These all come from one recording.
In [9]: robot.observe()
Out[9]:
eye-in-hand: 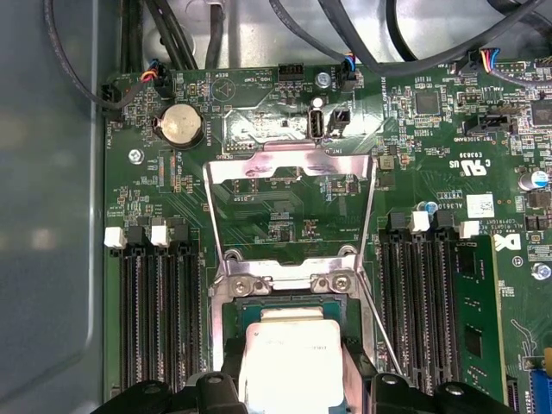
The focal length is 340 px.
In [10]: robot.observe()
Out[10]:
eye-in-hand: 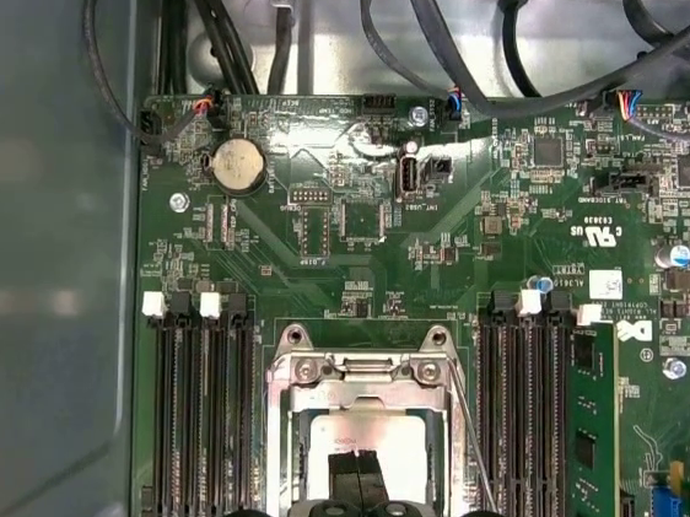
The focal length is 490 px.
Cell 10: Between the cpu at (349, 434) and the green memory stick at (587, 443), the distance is eight centimetres.
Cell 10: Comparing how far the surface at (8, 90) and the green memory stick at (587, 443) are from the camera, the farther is the green memory stick at (587, 443).
